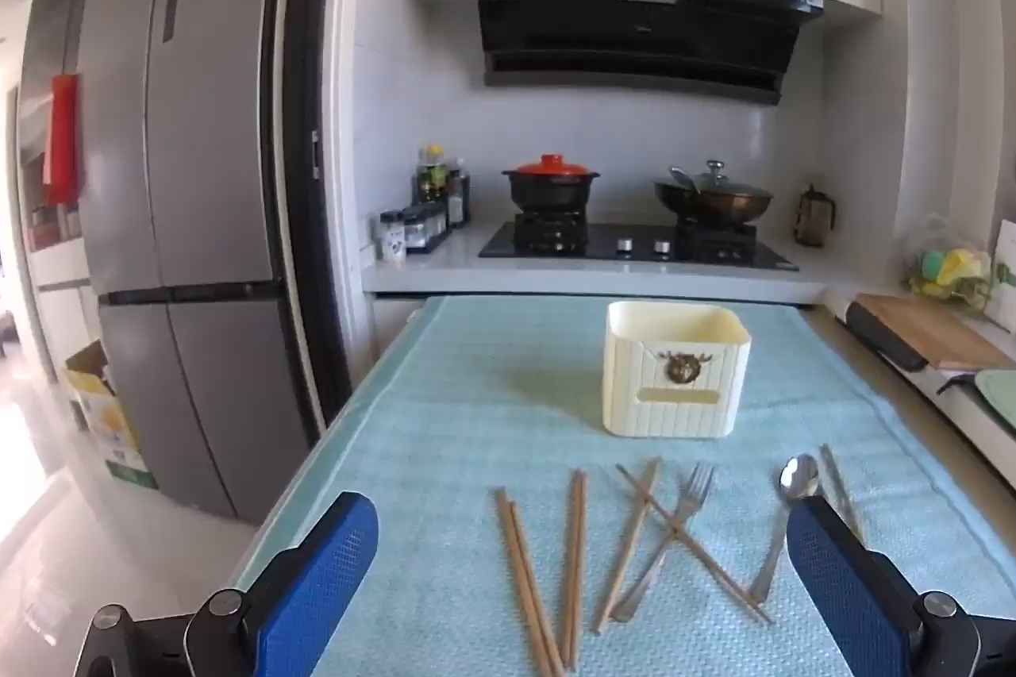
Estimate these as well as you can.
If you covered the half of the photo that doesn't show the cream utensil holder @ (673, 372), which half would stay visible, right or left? right
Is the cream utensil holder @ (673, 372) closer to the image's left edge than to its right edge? no
